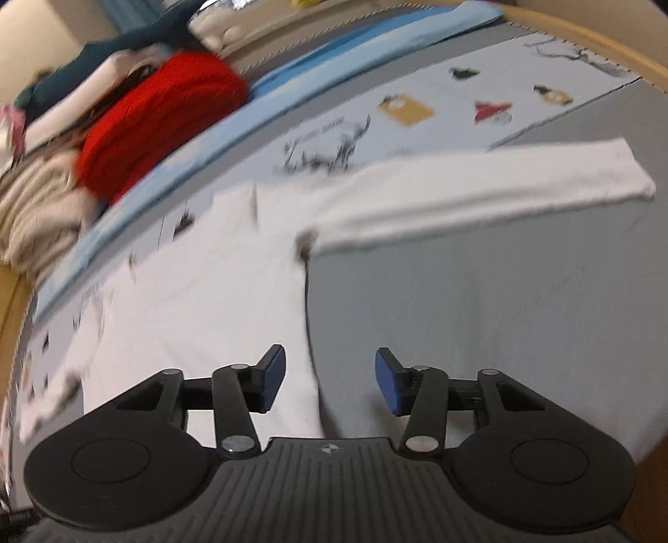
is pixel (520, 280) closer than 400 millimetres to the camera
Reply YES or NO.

YES

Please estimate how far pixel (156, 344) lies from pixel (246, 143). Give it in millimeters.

470

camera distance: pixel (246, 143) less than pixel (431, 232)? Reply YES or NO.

NO

